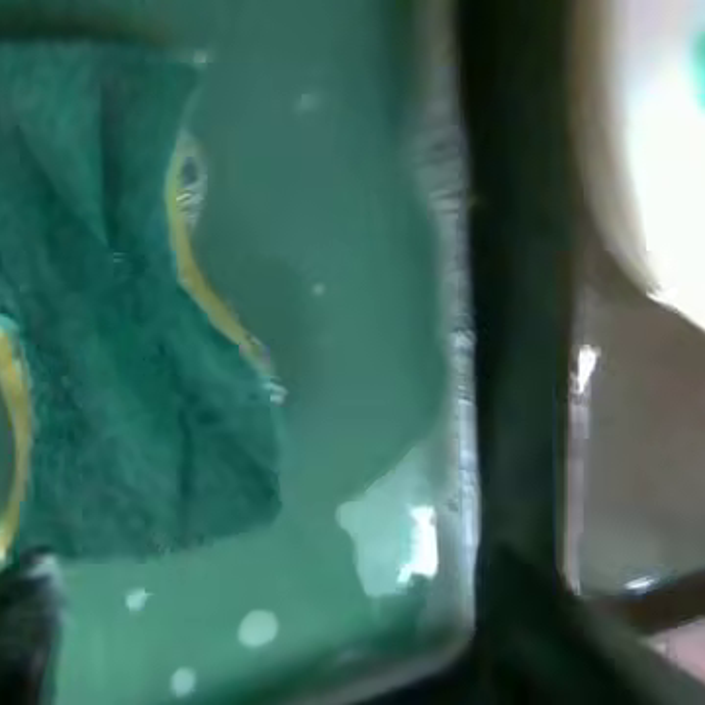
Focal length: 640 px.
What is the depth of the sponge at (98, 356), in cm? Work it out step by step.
True span ≈ 12.0 cm
Edge pixels: (13, 42), (153, 554)
Apparent span = √((153 − 13)² + (554 − 42)²) = 531 px
Distance = focal length × true span / apparent span = 640 × 12.0 / 531 = 14.5 cm
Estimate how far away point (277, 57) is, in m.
0.17
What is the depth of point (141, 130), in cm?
14.6
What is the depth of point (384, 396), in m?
0.20
